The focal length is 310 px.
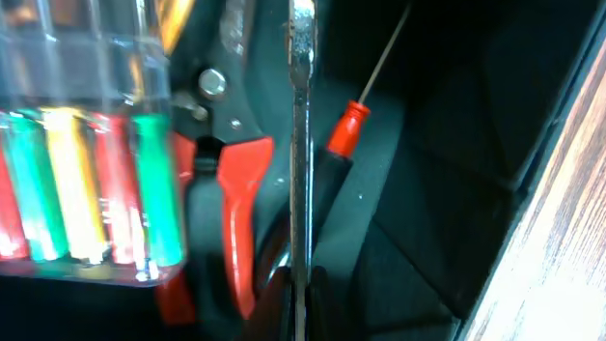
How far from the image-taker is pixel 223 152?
5.33 inches

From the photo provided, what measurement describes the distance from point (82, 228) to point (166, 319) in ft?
0.242

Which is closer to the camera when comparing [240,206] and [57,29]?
[57,29]

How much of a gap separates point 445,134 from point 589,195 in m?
0.129

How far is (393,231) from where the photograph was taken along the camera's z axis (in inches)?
5.63

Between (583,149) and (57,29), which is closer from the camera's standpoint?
(57,29)

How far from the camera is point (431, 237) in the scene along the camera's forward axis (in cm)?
11.6

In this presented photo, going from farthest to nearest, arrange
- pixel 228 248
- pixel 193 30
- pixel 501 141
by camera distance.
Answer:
pixel 228 248 > pixel 193 30 > pixel 501 141

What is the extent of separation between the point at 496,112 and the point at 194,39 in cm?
11.4

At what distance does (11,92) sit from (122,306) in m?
0.112

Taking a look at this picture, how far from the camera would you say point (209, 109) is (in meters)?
0.133

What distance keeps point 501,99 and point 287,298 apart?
0.086 metres

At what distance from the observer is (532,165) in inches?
3.25

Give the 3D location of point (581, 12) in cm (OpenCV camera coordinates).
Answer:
(6.9, -3.9, 7.7)

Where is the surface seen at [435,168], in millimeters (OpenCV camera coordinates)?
(52, -1, 122)

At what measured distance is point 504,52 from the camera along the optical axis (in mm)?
98

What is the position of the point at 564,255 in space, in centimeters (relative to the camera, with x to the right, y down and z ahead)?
(15.8, 5.1, 18.7)

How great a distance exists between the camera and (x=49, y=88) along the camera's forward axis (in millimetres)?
108

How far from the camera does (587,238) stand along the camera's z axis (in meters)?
0.186

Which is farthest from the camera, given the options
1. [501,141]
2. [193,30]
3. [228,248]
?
[228,248]

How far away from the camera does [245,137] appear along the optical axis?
137 mm

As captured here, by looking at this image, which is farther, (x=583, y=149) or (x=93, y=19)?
(x=583, y=149)

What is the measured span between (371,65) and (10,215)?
6.18 inches
